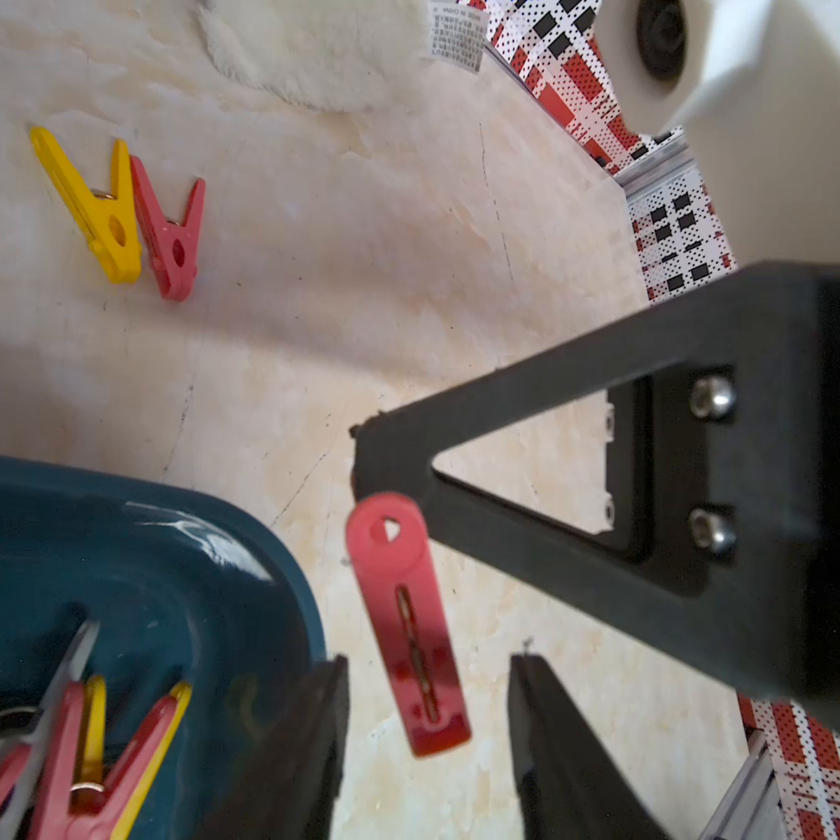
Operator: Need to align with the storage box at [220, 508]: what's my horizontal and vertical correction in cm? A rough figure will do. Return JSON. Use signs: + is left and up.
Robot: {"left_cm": 6, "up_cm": 1}
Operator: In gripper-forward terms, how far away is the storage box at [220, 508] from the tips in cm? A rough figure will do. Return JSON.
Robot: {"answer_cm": 4}
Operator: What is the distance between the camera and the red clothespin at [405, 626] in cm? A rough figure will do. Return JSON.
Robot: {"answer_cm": 8}
